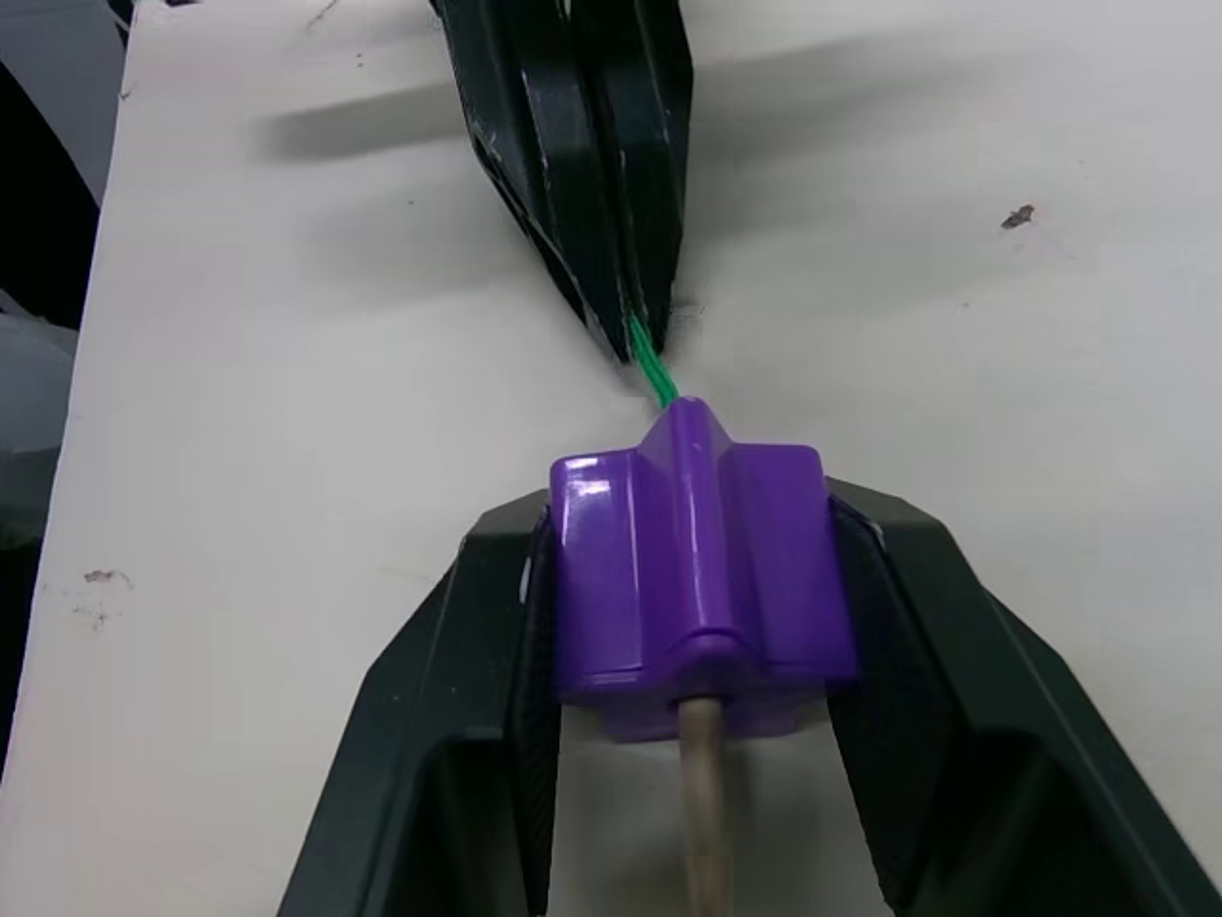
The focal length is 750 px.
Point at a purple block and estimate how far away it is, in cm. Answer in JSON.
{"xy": [697, 564], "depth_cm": 7.2}
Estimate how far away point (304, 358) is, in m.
0.123
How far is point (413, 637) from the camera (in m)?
0.067
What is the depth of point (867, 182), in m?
0.134
